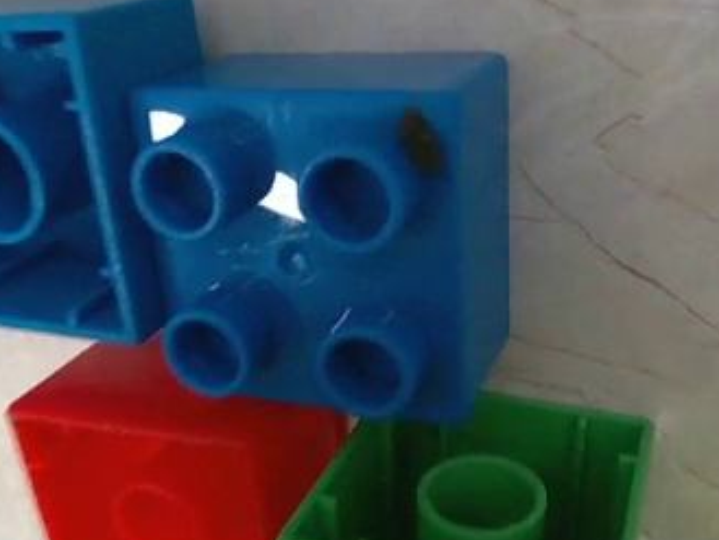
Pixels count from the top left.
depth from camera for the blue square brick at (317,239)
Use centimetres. 7.8 centimetres.
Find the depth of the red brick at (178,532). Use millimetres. 97 millimetres.
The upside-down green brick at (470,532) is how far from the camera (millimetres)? 83 millimetres.
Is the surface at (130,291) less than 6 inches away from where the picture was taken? Yep.
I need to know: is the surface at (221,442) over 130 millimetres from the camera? Nope.
